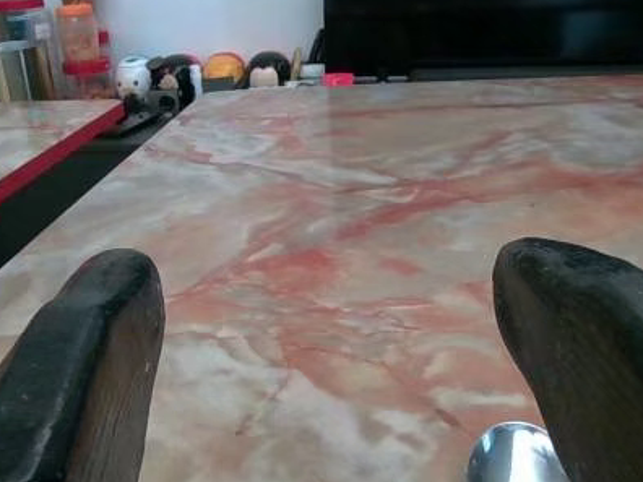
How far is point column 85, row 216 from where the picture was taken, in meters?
Looks like 0.482 meters.
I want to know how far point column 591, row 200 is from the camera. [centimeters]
Approximately 46.9 centimeters.
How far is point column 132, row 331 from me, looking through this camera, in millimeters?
I'd estimate 82 millimeters.
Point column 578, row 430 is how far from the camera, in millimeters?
Looks like 85 millimeters.
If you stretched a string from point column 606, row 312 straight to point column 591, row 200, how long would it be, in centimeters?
Best guess: 42.2 centimeters.
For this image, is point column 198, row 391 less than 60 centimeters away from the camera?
yes
